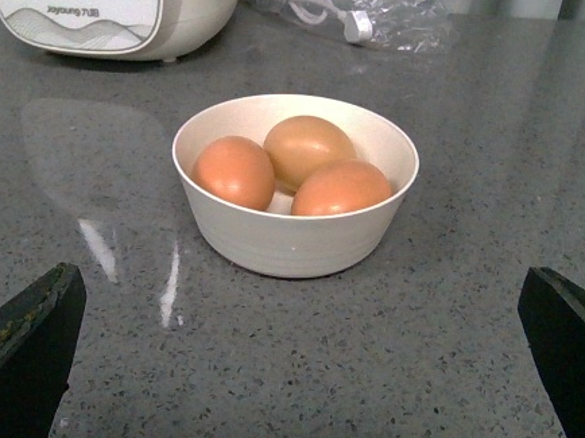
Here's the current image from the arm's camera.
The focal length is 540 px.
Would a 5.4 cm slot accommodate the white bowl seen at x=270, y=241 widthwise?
No.
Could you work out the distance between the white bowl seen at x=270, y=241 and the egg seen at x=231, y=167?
5 cm.
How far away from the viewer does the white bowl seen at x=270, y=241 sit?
23 cm.
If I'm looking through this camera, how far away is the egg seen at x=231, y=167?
26 cm.
